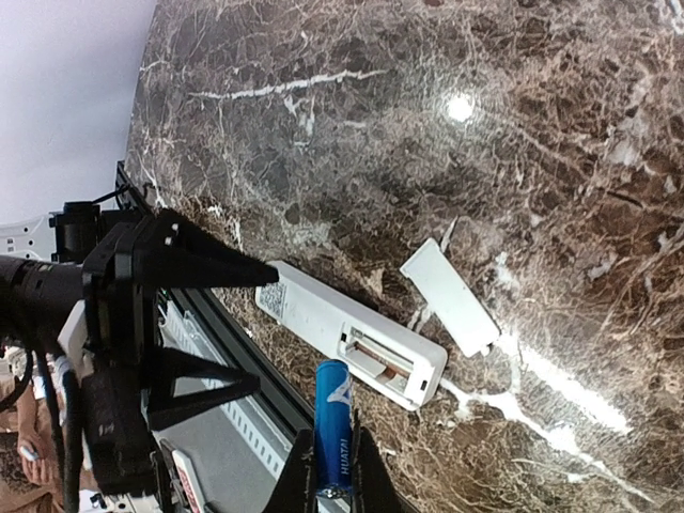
Input: The spot at pixel (320, 459) — depth? Tell me briefly.
Output: Maybe 84 millimetres.
Input: How far does the camera sit from the blue battery at pixel (332, 418)? Answer in a sentence.
Output: It's 93 millimetres away.
Input: Straight-line distance, the spot at pixel (320, 459) to the blue battery at pixel (332, 418)? Tell me briefly.
Output: Straight line: 12 millimetres.
Input: Let me know how far beyond the spot at pixel (461, 432) the spot at pixel (26, 181) sits along the viewing direction. Answer in a sentence.
Output: It's 324 millimetres farther away.
Input: How far is the spot at pixel (210, 238) from where the picture was taken? Tell me briefly.
Output: 200 millimetres from the camera.
Input: the spot at pixel (164, 270) further than 400 millimetres from cam
True or false?
Output: False.
Input: distance between the spot at pixel (26, 181) and the spot at pixel (304, 326)? Tell me briefly.
Output: Around 643 millimetres.
Input: The spot at pixel (304, 326) or the spot at pixel (491, 323): which one is nearer the camera? Answer in a sentence.
Output: That's the spot at pixel (491, 323).
